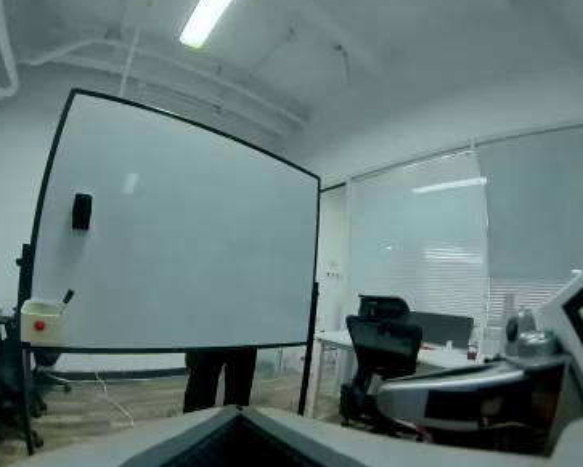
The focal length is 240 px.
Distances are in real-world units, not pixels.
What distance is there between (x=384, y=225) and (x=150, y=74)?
9.904 feet

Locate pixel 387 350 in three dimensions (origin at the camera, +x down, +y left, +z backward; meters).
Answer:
(0.721, -0.653, -1.446)

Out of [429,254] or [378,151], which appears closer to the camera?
[429,254]

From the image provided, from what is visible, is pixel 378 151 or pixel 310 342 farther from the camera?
pixel 378 151

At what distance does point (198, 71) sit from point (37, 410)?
359.7 cm

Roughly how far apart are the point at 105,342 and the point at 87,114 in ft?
2.59

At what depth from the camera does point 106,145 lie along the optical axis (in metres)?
0.68

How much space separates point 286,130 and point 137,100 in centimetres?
215.7

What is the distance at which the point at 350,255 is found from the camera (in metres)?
2.73

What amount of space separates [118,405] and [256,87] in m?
3.90

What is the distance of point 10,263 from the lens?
3.891 ft

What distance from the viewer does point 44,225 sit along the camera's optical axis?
0.50 meters

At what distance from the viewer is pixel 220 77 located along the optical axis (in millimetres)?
2653

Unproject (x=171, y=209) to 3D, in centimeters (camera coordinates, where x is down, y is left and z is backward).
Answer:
(-9.9, 41.8, -79.8)

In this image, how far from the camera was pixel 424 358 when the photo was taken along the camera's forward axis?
4.854 ft

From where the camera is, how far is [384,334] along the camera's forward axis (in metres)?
1.46

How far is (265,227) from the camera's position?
1.08m

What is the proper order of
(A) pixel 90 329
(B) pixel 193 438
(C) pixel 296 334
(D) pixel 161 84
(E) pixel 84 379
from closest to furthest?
(B) pixel 193 438
(A) pixel 90 329
(C) pixel 296 334
(E) pixel 84 379
(D) pixel 161 84

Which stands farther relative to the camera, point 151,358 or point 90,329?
point 151,358

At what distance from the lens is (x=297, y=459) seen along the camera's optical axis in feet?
0.18

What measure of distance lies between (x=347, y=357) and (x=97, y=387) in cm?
257.1

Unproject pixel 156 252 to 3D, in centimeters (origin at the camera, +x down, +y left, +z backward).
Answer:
(5.1, 45.2, -73.8)

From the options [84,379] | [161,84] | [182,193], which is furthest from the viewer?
[161,84]
